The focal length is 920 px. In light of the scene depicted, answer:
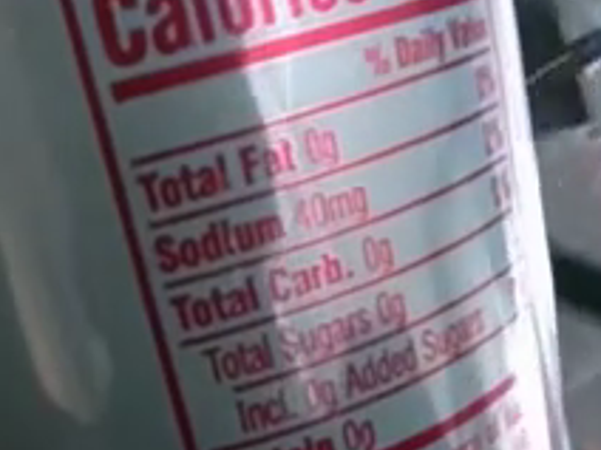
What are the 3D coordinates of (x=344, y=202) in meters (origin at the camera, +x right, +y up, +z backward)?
(0.003, 0.001, -0.068)

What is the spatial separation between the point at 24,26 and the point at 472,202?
0.036m

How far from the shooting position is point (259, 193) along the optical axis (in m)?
0.065

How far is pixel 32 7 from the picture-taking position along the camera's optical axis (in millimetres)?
61

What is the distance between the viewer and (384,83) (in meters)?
0.069

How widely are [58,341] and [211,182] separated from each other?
0.016 metres

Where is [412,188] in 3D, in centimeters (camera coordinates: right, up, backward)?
(0.8, 0.3, -7.1)

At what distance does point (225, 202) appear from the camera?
0.065 meters

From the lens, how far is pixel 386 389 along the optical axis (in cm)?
7.0

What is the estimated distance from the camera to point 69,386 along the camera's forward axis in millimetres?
64

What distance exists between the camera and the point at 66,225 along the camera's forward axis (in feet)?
0.206

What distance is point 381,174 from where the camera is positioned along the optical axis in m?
0.069

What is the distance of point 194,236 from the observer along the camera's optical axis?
64mm

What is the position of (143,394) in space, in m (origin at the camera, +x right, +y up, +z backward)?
(-0.011, -0.012, -0.064)

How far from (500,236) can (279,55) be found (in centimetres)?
2.4

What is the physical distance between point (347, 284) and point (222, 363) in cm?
1.1
